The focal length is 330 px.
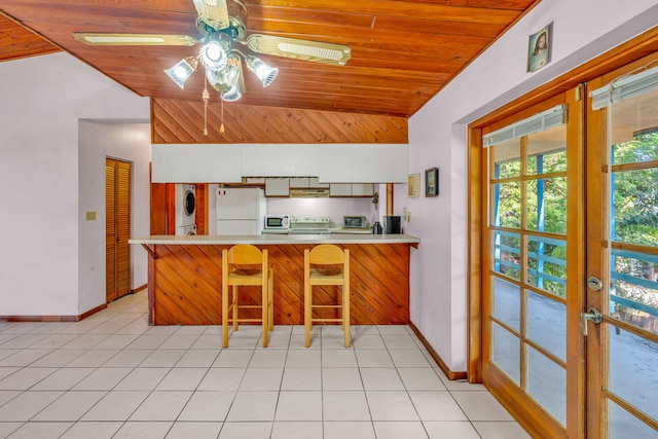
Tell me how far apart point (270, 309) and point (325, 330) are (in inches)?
25.1

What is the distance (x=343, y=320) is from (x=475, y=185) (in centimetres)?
173

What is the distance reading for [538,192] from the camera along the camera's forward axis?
1907 millimetres

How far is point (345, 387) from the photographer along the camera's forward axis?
96.8 inches

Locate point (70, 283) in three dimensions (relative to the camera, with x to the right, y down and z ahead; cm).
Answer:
(-307, 76, 387)

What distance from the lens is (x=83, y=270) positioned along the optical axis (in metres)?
3.97

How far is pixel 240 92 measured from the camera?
99.3 inches

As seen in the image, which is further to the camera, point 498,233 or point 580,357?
point 498,233

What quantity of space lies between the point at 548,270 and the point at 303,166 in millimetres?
2739

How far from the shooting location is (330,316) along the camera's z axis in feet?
12.4

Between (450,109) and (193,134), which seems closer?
(450,109)

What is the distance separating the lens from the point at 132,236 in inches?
205

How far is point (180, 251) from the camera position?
3.71 meters

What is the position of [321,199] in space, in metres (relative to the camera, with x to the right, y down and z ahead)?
(-0.15, -0.38, 6.28)

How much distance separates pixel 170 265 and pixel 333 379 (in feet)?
7.54

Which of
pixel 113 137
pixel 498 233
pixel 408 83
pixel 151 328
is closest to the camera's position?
pixel 498 233

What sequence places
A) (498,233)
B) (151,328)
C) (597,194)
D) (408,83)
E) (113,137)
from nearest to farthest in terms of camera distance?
(597,194) → (498,233) → (408,83) → (151,328) → (113,137)

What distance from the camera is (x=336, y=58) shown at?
5.98 ft

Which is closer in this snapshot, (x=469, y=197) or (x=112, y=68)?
(x=469, y=197)

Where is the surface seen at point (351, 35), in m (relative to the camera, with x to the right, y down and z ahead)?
(0.14, -1.16, 2.05)

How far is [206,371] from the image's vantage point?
8.80 ft

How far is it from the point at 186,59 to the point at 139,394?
7.72 feet

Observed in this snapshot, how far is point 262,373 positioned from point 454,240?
1.88m
